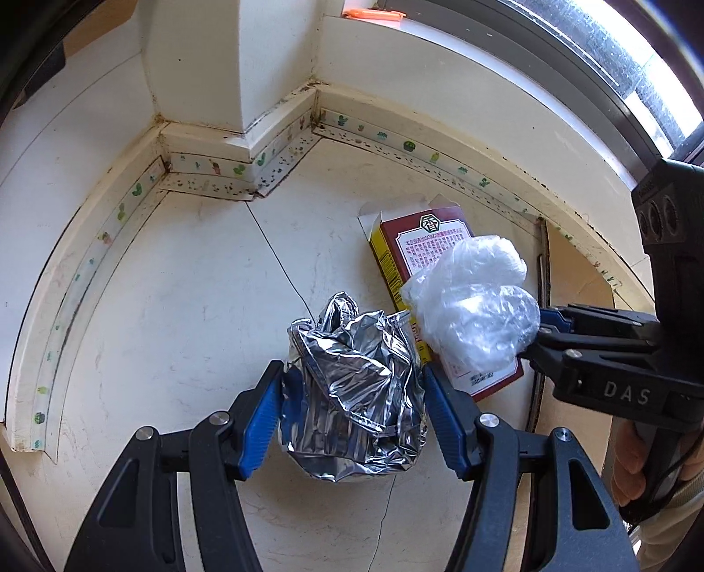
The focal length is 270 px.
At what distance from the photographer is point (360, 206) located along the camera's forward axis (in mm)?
193

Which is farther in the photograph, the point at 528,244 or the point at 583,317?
the point at 528,244

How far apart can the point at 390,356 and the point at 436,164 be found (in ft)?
0.654

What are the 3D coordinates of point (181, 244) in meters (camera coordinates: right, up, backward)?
(-0.115, 0.036, -0.156)

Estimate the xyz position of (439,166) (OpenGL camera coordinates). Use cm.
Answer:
(8.4, 12.2, -22.4)

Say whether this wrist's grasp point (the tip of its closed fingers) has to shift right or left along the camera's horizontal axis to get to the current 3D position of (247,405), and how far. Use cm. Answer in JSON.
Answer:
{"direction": "left", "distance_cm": 3.5}

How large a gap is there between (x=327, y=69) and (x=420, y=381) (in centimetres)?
24.8

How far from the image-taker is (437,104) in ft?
0.590

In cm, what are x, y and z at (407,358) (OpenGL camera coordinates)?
(2.4, -2.5, -10.9)

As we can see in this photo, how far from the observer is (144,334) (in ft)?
0.430

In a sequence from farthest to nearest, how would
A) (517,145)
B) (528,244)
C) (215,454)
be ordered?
(528,244) > (517,145) > (215,454)

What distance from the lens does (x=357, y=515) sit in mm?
120

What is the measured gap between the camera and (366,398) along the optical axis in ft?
0.318

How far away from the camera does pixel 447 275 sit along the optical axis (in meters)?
0.111

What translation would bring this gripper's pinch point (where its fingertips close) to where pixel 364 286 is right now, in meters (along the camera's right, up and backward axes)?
(0.009, 0.041, -0.040)

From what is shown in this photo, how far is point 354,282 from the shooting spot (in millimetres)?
170

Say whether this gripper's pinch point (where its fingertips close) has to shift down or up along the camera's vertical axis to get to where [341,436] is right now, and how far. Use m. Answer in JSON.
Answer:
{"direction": "down", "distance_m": 0.019}

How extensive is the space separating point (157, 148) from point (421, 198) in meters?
0.221

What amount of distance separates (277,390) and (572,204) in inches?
12.38

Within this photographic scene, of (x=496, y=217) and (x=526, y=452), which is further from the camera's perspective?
(x=496, y=217)

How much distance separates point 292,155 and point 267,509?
24.8cm

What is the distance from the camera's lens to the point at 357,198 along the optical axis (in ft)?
0.641

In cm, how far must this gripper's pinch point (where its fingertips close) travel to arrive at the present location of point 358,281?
6.0

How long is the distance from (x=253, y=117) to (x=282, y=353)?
0.513 feet

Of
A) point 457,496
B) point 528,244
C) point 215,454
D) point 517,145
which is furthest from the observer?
point 528,244

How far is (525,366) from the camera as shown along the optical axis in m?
0.172

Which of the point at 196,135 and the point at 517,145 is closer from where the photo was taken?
the point at 196,135
